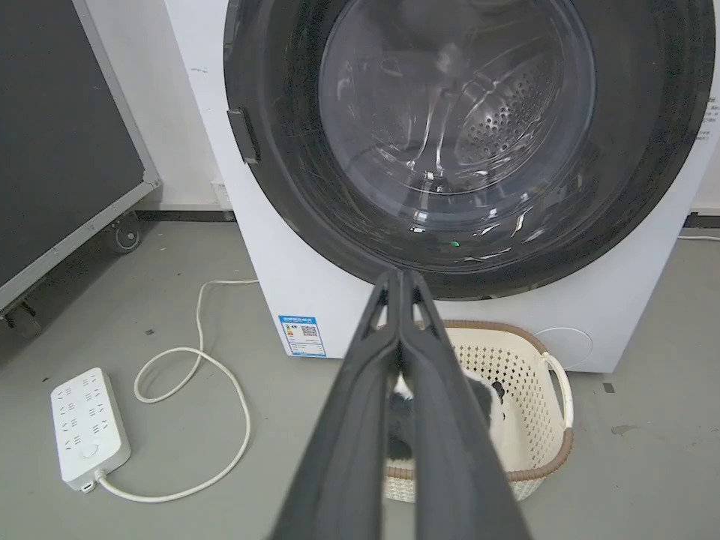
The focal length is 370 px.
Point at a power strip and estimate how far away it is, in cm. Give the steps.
Location: (88, 424)
Endpoints: (56, 440), (121, 420)
Apparent size = √((121 - 56)² + (440 - 420)²) = 68 px
Actual size ≈ 11.1 cm
Distance from the camera = focal length × actual size / apparent size = 370 × 11.1 / 68 = 60.4 cm
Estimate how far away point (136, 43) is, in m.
0.904
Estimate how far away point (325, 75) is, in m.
0.414
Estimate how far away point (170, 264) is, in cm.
104.3
